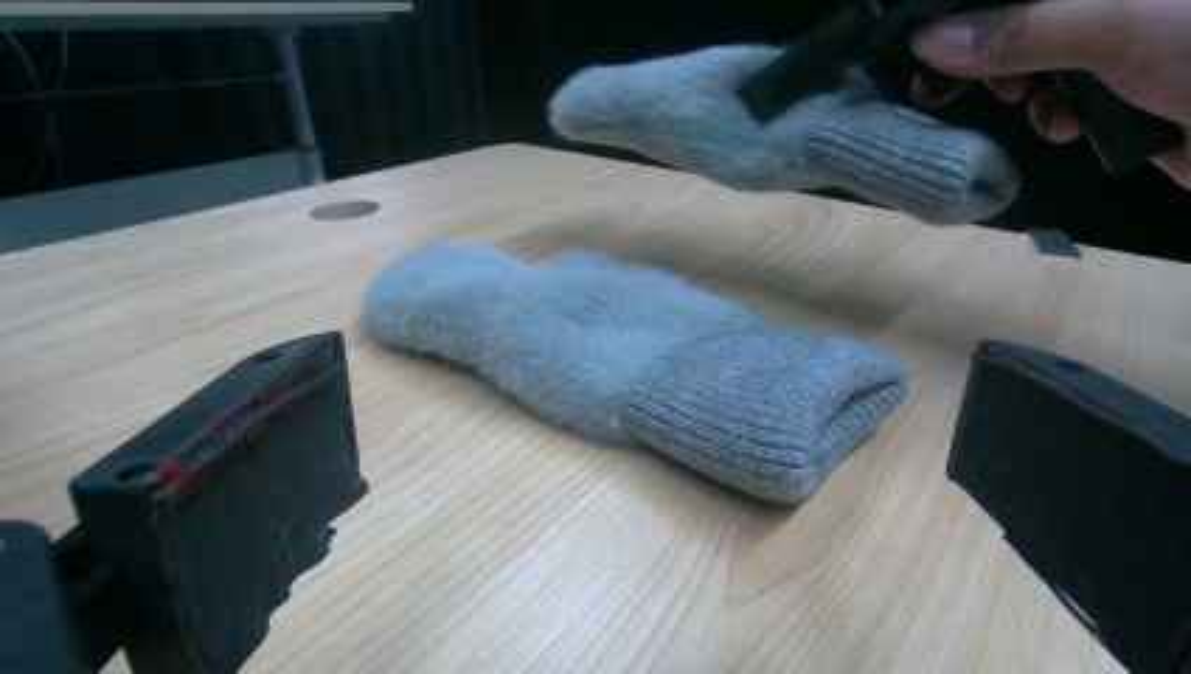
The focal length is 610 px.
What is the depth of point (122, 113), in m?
1.011
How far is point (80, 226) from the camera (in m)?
0.999
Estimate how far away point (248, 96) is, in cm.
111.5
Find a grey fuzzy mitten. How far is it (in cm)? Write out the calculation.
Location: (658, 108)
Opposite edges: (582, 70), (1015, 189)
Size in pixels = √((1015 - 582)² + (189 - 70)²) = 449 px
Real size ≈ 20.8 cm
Distance from the camera = focal length × real size / size in pixels = 610 × 20.8 / 449 = 28.3 cm
